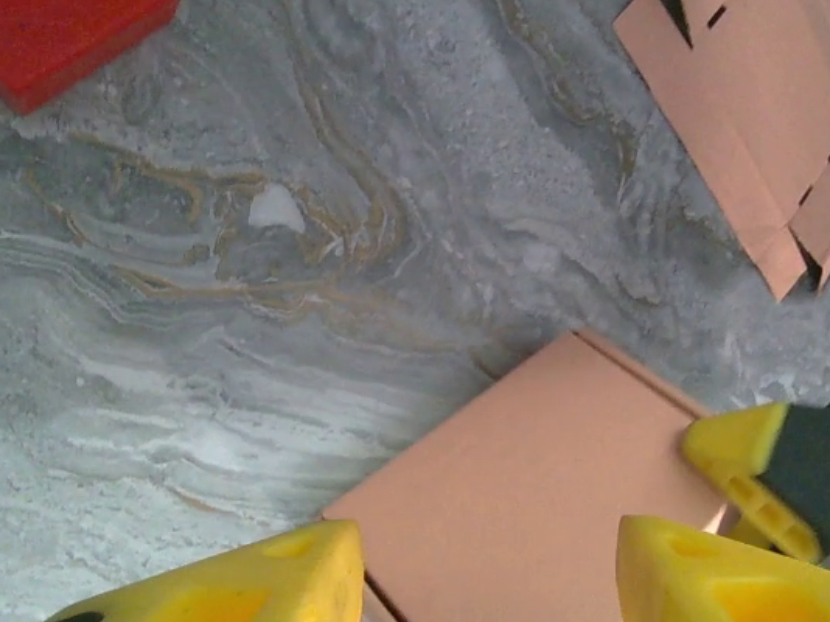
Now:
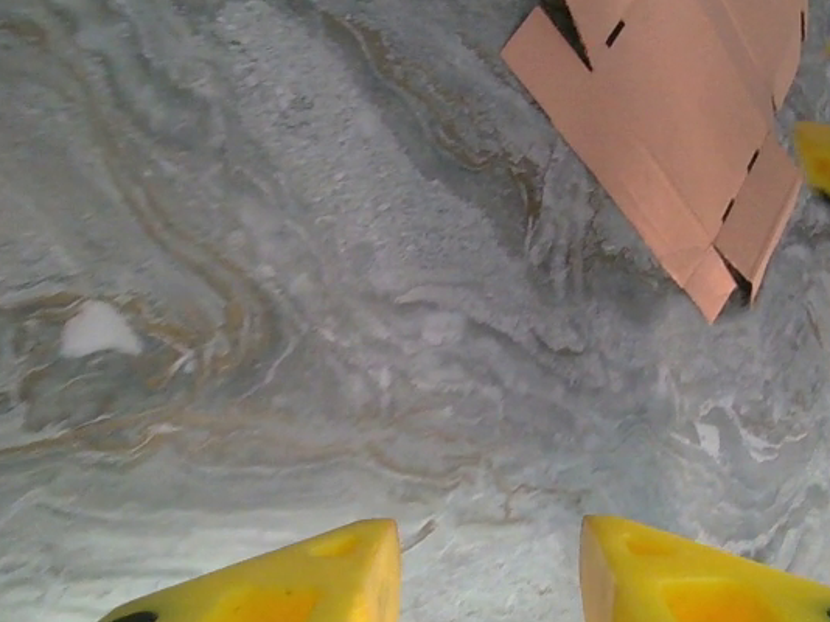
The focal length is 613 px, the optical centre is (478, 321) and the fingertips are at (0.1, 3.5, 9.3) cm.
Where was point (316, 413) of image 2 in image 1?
[431, 311]
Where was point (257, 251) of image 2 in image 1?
[399, 164]
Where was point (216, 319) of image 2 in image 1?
[362, 215]
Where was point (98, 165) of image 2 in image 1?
[289, 74]
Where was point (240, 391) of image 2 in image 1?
[374, 279]
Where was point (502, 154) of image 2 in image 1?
[605, 114]
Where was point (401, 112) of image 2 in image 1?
[524, 65]
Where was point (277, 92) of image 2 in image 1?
[427, 34]
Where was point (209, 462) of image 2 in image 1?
[344, 334]
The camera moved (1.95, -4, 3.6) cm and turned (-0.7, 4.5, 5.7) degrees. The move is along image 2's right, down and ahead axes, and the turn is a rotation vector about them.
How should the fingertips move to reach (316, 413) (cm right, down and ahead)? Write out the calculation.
In image 1: (431, 311)
Lens distortion: small
Corrected for the turn = (431, 311) rotated by (0.7, -4.5, -5.7) degrees = (381, 311)
Shift in y = 311 - 413 = -102 px
Pixels from centre = 311 - 321 = -10 px
Depth = (focal length * move down - pixels from centre * move ahead) / shift = (613 * (-4) - (-10) * 3.6) / (-102) = (-2452 - (-36)) / (-102) = -2416 / (-102) = 23.7 cm
Right of the camera = (x - centre x) * depth / focal length = (316 - 478) * 23.7 / 613 = -6.3 cm
Down from the camera = (y - centre y) * depth / focal length = (413 - 321) * 23.7 / 613 = 3.6 cm
From the fingertips = (right, down, depth) - fingertips = (-6.3, 3.6, 23.7) - (0.1, 3.5, 9.3) = (-6.4, 0.1, 14.4) cm
Between the fingers? no
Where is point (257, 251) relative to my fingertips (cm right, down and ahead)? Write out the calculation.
In image 1: (399, 164)
Lens distortion: small
Corrected for the turn = (399, 164) rotated by (0.7, -4.5, -5.7) degrees = (333, 165)
Shift in y = 165 - 251 = -86 px
Pixels from centre = 165 - 321 = -156 px
Depth = (focal length * move down - pixels from centre * move ahead) / shift = (613 * (-4) - (-156) * 3.6) / (-86) = (-2452 - (-561.6)) / (-86) = -1890.4 / (-86) = 22.0 cm
Right of the camera = (x - centre x) * depth / focal length = (257 - 478) * 22.0 / 613 = -7.9 cm
Down from the camera = (y - centre y) * depth / focal length = (251 - 321) * 22.0 / 613 = -2.5 cm
From the fingertips = (right, down, depth) - fingertips = (-7.9, -2.5, 22.0) - (0.1, 3.5, 9.3) = (-8.0, -6.0, 12.7) cm
Between the fingers? no
